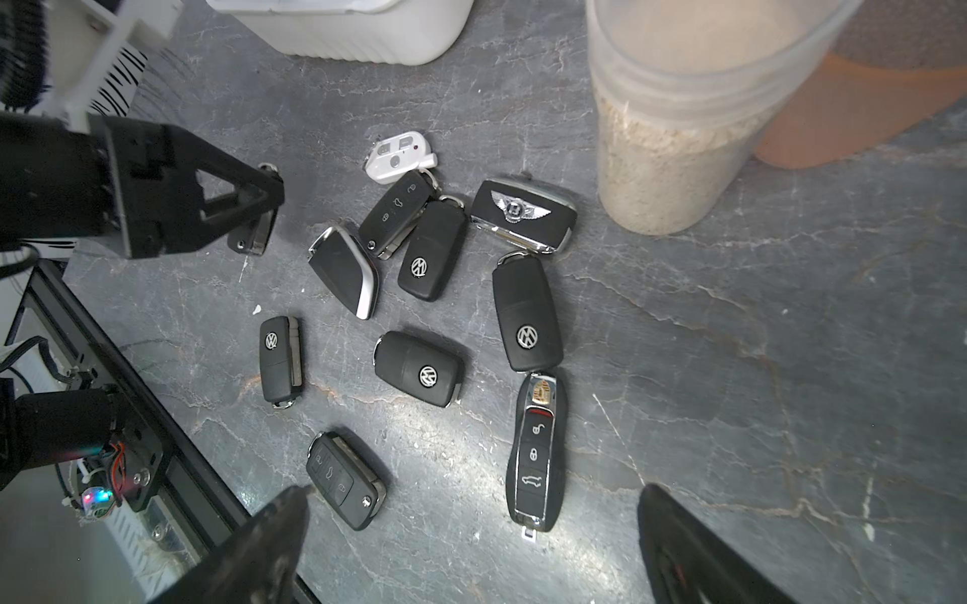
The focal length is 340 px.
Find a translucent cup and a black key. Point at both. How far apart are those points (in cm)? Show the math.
Translucent cup: pixel (700, 76), depth ≈ 8.3 cm
Black key: pixel (522, 290), depth ≈ 20.2 cm
Offset across the image ≈ 5.3 cm
Depth offset = 20.2 − 8.3 = 11.9 cm
Total distance = √(offset across the image² + depth offset²) = √(5.3² + 11.9²) = 13.0 cm
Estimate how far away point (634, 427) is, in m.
0.18
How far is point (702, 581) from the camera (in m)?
0.07
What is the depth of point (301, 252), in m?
0.30
